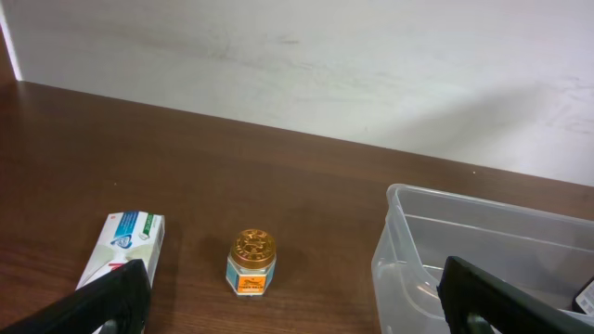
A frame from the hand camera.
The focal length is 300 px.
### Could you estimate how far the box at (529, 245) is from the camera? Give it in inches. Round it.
12 inches.

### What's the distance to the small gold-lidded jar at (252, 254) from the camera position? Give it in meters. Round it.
0.26 meters.

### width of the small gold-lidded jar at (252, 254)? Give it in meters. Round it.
0.04 meters.

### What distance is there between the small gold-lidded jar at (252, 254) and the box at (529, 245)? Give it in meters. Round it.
0.29 meters.

